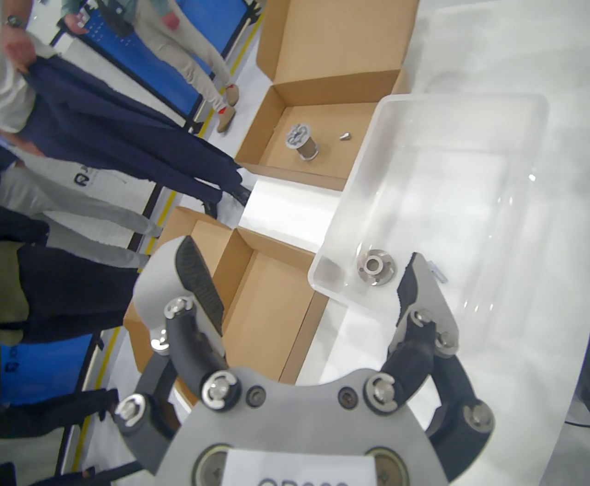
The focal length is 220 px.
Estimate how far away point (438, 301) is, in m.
0.092
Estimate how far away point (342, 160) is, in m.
0.431
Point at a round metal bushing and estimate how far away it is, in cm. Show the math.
Location: (378, 269)
Edge pixels: (359, 275), (392, 259)
Size in the image = sqrt((392 - 359)^2 + (275 - 259)^2) = 37 px
Real size: about 5.5 cm
Distance = focal length * real size / size in the image = 220 * 5.5 / 37 = 32.7 cm
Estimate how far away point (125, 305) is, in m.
0.797
